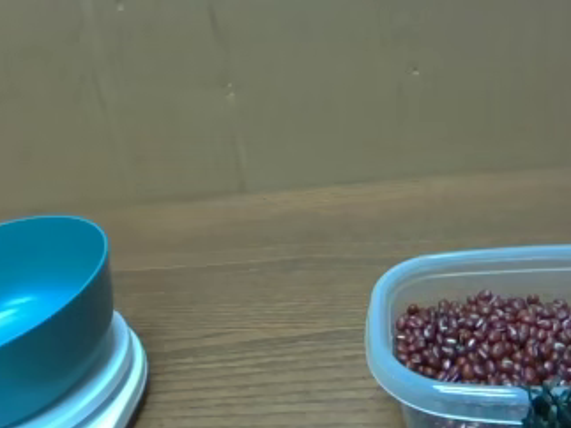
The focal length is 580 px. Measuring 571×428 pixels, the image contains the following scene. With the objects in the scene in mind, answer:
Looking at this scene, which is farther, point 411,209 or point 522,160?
point 522,160

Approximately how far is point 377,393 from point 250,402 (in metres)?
0.078

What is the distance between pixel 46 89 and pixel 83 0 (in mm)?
112

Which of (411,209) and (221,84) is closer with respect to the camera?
(411,209)

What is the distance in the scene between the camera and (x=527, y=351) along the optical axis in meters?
0.290

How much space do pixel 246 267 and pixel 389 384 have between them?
0.255 m

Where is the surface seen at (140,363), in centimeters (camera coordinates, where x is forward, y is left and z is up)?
(36.9, 9.5, -9.8)

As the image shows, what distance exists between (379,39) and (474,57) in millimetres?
92

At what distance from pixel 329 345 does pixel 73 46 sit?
1.414 feet

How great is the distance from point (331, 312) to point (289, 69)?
276 mm

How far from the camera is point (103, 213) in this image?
659 millimetres

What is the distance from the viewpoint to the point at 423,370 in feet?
0.945

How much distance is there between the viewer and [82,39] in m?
0.602

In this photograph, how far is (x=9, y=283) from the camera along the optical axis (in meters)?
0.407

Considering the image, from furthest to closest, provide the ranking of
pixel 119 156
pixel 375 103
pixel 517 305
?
pixel 119 156, pixel 375 103, pixel 517 305

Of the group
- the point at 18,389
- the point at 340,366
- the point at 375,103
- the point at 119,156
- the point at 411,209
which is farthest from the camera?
the point at 119,156

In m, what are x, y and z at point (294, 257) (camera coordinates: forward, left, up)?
(0.506, -0.007, -0.038)

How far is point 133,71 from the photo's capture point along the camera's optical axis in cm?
61.1

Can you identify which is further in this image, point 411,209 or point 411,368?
point 411,209

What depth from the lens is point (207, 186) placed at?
0.659 m

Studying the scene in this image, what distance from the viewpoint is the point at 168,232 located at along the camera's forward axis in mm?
588

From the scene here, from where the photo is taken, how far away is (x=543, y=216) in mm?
506

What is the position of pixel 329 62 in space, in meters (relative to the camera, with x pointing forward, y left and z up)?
(0.581, -0.044, 0.152)
